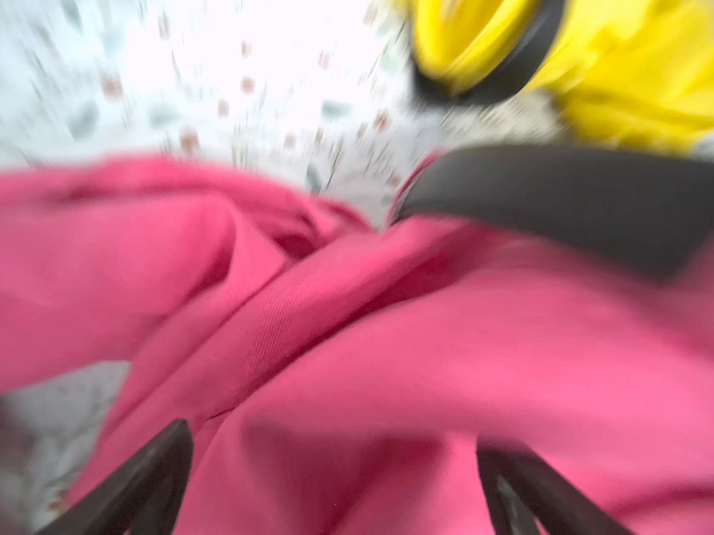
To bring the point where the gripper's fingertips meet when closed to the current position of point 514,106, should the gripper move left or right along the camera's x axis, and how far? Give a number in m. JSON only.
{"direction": "right", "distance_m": 0.171}

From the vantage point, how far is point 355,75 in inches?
11.31

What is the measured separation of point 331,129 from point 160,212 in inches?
6.47

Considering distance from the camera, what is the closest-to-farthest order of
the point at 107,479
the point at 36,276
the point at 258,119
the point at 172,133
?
1. the point at 107,479
2. the point at 36,276
3. the point at 172,133
4. the point at 258,119

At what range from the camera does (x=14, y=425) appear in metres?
0.153

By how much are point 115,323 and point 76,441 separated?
0.071 metres

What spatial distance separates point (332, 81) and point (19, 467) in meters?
0.333

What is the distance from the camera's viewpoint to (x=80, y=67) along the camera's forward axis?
0.222 meters

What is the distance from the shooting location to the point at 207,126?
23.4 centimetres

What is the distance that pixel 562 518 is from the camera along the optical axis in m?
0.063

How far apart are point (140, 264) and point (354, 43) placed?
0.281 m

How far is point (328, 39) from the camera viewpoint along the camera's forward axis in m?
0.292

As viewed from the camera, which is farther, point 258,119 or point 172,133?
point 258,119

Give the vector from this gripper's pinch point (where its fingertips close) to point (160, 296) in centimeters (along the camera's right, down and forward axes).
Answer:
(-9.6, -3.6, 5.5)

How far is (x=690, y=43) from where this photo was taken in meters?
0.275

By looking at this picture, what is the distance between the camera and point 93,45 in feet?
0.755

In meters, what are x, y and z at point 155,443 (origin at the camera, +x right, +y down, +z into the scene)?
(-0.055, 0.045, 0.079)

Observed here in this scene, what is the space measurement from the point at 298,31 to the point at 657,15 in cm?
31.4

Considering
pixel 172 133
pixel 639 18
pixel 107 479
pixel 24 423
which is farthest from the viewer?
pixel 639 18

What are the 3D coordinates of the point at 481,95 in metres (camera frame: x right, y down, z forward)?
(0.105, -0.138, 0.261)

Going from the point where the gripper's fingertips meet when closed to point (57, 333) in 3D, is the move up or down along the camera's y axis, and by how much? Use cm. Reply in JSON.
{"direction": "up", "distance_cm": 1.9}

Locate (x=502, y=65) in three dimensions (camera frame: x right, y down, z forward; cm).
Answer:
(11.4, -15.1, 24.4)

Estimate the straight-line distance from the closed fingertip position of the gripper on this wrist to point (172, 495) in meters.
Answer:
0.049

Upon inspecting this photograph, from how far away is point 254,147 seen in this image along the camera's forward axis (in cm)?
23.9

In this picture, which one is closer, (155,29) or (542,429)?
(542,429)

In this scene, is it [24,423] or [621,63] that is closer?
[24,423]

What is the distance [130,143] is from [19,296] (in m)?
0.133
